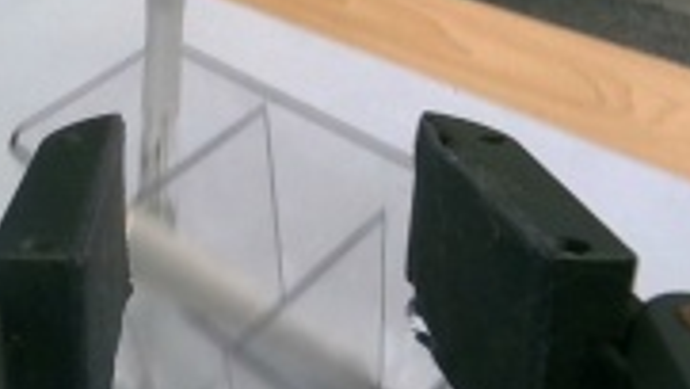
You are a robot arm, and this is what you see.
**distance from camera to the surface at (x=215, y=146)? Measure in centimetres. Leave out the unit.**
22.2

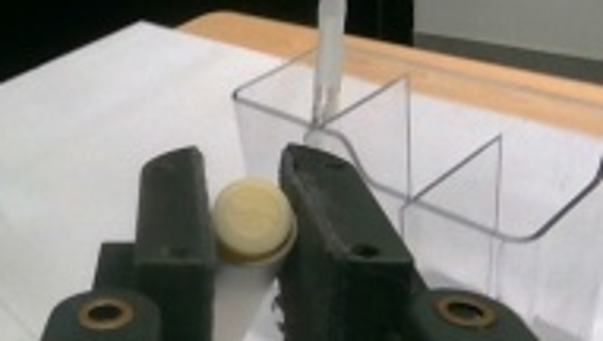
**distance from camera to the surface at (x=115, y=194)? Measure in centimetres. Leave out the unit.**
41.2

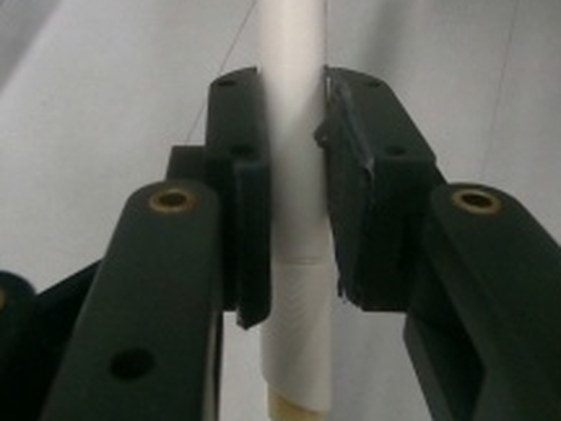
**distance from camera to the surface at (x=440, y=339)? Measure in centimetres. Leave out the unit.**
7.9

